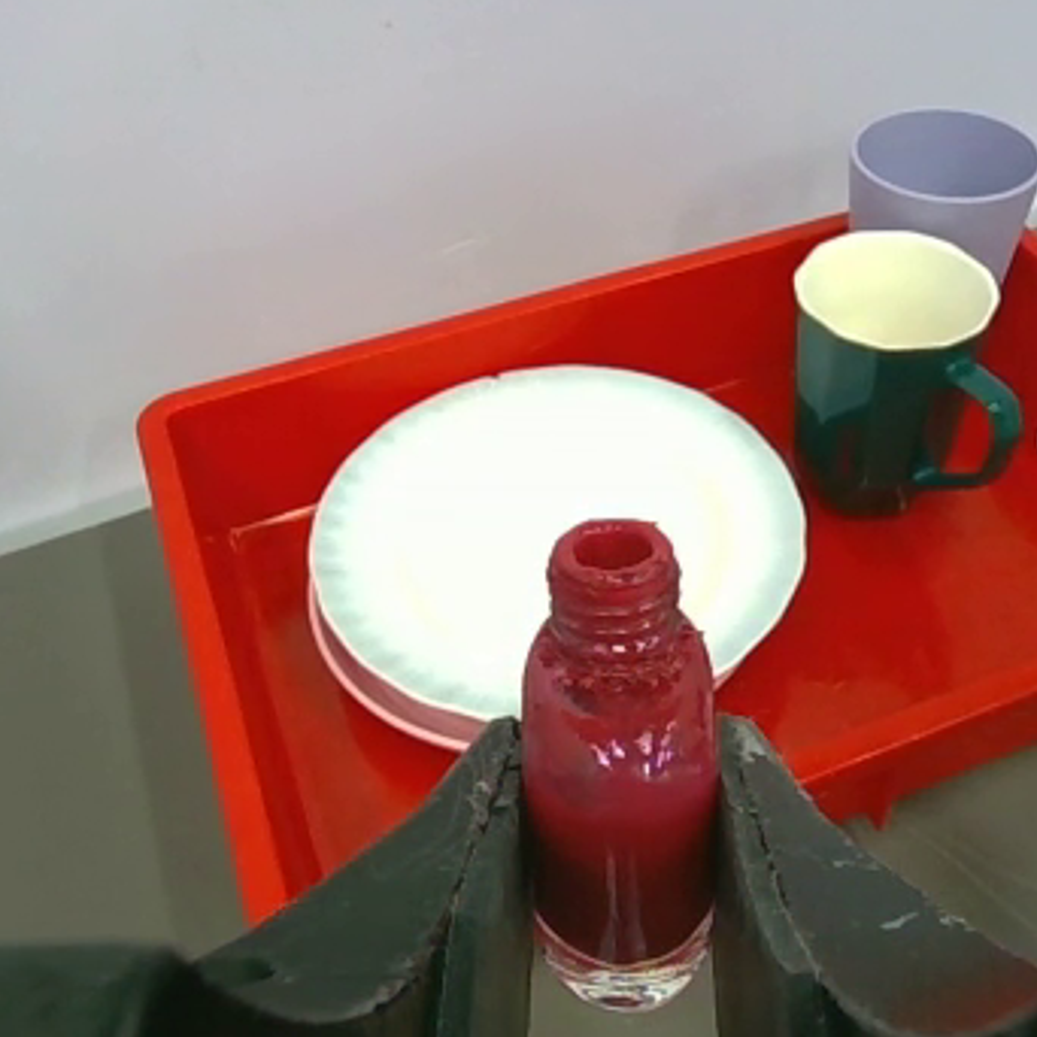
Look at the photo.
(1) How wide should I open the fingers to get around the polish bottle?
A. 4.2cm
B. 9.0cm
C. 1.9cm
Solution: C
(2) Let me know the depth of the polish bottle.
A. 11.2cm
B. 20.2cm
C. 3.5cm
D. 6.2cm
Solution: A
